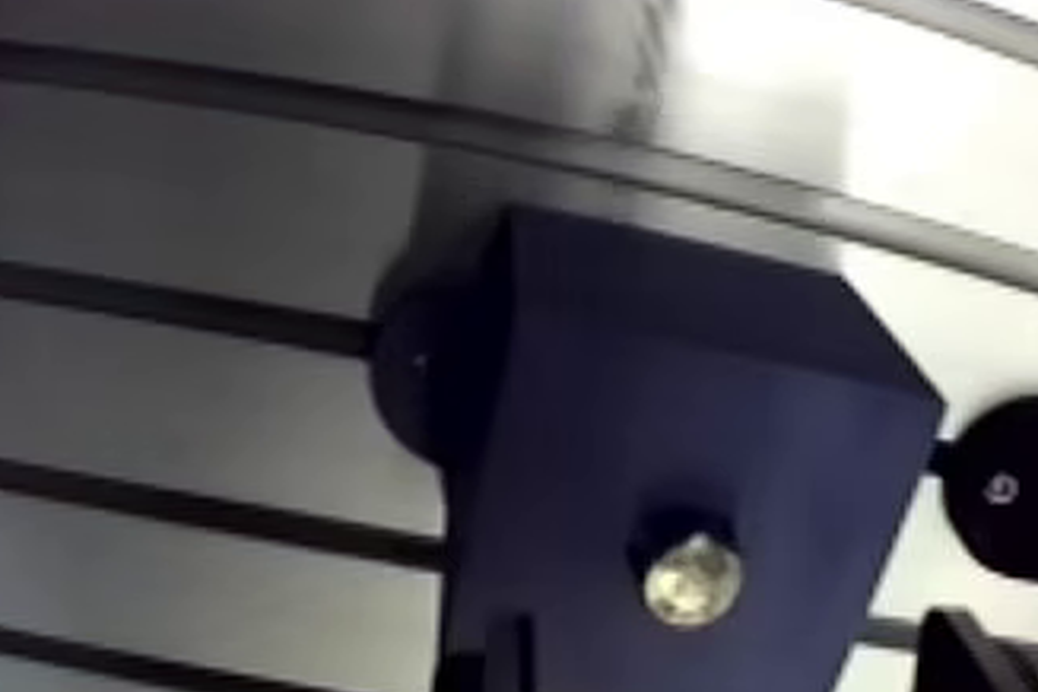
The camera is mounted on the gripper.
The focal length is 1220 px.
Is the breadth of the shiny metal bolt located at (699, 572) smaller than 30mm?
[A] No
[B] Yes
B
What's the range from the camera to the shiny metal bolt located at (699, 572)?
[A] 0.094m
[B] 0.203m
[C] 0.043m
B
